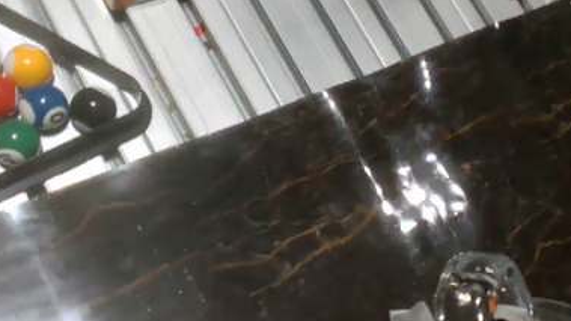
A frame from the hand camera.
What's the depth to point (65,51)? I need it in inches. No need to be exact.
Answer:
Point (65,51) sits about 17in away.
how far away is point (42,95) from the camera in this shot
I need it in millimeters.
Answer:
I'd say 390mm.
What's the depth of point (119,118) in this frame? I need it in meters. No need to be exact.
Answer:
Looks like 0.41m.
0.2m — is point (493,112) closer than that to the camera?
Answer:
No.
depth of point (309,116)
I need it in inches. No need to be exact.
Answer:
18in or so.
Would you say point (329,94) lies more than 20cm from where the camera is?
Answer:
Yes.
